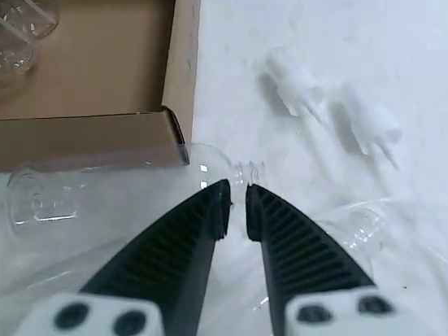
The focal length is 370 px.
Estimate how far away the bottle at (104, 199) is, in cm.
19.9
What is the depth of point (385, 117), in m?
0.209
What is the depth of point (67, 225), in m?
0.194
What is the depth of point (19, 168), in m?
0.202
